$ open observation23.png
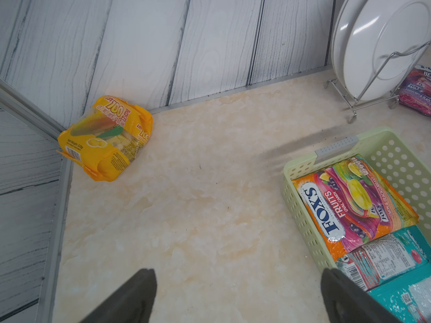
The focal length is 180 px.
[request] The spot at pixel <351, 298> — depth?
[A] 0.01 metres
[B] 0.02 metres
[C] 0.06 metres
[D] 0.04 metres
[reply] C
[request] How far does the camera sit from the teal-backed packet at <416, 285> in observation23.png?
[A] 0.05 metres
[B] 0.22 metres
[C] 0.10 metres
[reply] B
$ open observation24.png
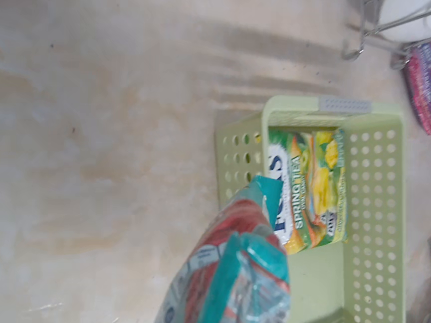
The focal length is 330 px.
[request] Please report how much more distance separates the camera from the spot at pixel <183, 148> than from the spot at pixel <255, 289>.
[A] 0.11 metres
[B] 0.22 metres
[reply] B
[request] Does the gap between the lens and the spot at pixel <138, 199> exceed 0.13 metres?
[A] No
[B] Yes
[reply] B
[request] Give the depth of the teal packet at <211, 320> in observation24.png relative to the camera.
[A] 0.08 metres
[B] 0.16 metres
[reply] A
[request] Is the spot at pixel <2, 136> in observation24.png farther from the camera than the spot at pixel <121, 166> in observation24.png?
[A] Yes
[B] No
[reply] B
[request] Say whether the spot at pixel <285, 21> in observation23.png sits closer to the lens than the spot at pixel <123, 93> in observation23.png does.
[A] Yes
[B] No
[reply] A
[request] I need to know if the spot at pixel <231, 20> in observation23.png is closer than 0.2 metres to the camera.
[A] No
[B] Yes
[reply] A
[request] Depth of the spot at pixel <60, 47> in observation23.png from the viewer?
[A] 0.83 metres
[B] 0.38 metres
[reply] B
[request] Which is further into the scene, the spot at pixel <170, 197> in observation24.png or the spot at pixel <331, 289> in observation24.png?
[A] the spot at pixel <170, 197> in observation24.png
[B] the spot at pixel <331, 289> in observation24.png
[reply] B
